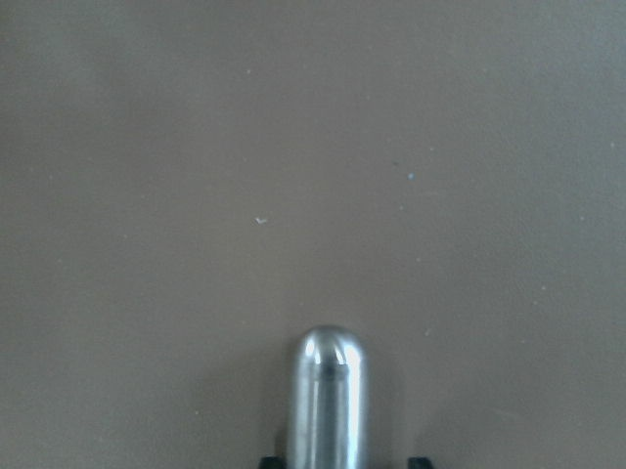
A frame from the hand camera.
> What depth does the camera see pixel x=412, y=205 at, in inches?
5.9 in
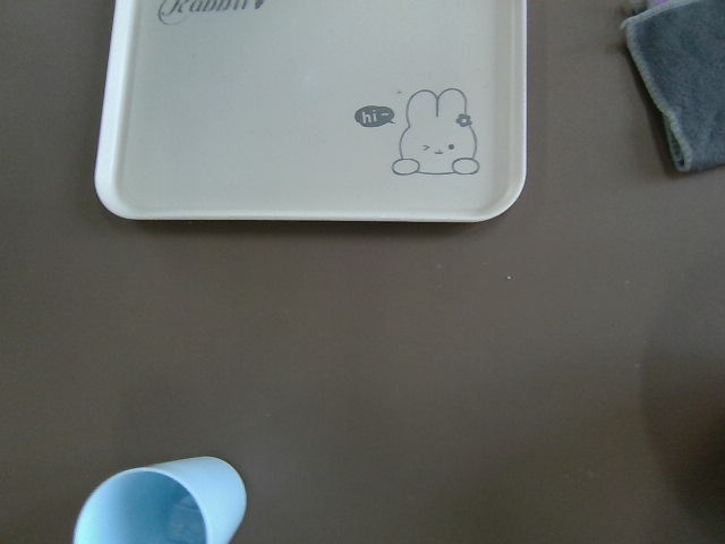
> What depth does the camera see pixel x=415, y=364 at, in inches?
13.7 in
